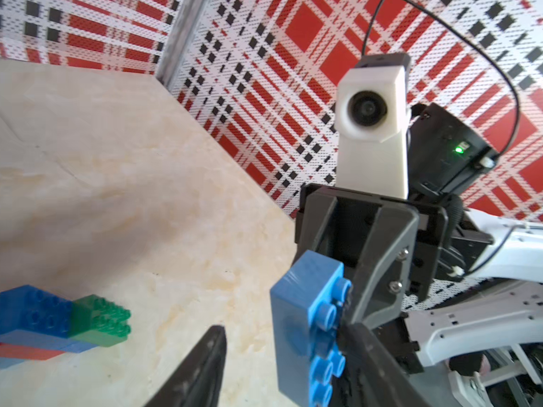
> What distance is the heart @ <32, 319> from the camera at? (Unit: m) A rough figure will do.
0.19 meters
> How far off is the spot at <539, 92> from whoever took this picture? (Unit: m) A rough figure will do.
0.43 meters
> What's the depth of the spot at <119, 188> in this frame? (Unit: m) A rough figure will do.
0.39 meters
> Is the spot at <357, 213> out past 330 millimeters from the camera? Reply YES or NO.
NO
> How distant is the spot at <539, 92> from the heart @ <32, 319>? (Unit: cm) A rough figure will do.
80 centimeters
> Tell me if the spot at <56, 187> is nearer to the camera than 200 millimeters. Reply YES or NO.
NO
